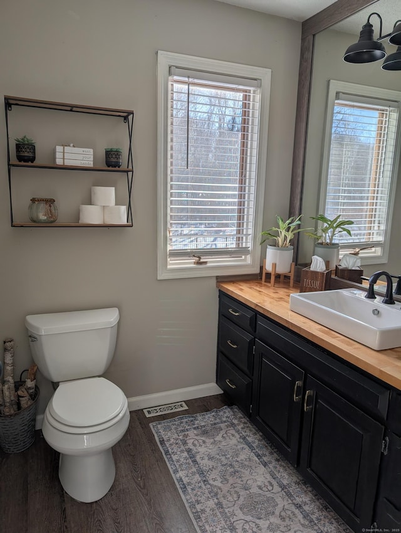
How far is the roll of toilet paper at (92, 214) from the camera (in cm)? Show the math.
Endpoints: (79, 214), (103, 214)
True size ~ 13.7 cm
Size in the image = 103 - 79 = 24 px
Focal length ~ 380 px
Distance from the camera = focal length * true size / size in the image = 380 * 13.7 / 24 = 216.9 cm
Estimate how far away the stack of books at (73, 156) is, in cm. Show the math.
Endpoints: (54, 155), (93, 157)
True size ~ 21.2 cm
Size in the image = sqrt((93 - 54)**2 + (157 - 155)**2) = 39 px
Distance from the camera = focal length * true size / size in the image = 380 * 21.2 / 39 = 206.6 cm
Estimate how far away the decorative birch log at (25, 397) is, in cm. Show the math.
Endpoints: (19, 387), (28, 406)
True size ~ 11.9 cm
Size in the image = sqrt((28 - 19)**2 + (406 - 387)**2) = 21 px
Distance from the camera = focal length * true size / size in the image = 380 * 11.9 / 21 = 215.3 cm
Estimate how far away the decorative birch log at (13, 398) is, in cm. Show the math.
Endpoints: (12, 383), (15, 413)
True size ~ 16.9 cm
Size in the image = sqrt((15 - 12)**2 + (413 - 383)**2) = 30 px
Distance from the camera = focal length * true size / size in the image = 380 * 16.9 / 30 = 214.1 cm
